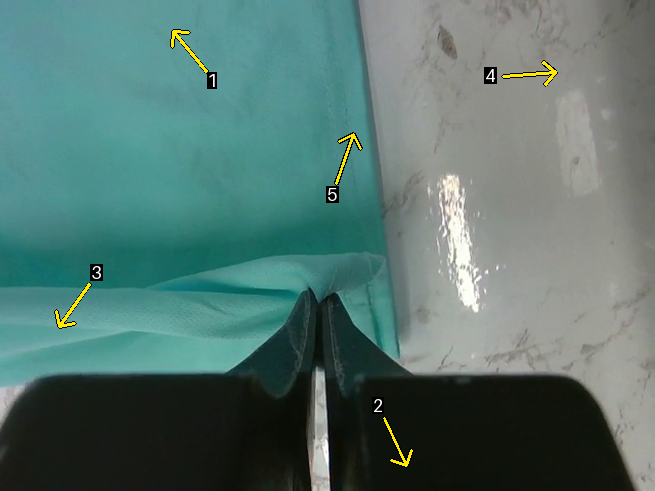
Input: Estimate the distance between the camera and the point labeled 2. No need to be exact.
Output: About 30 millimetres from the camera.
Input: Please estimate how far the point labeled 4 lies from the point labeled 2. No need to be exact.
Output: I get 175 millimetres.
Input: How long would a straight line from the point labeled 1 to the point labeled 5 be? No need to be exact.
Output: Approximately 94 millimetres.
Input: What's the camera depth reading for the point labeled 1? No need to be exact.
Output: Depth: 178 millimetres.
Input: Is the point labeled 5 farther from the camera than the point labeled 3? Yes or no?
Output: No.
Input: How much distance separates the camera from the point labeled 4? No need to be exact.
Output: It's about 157 millimetres away.
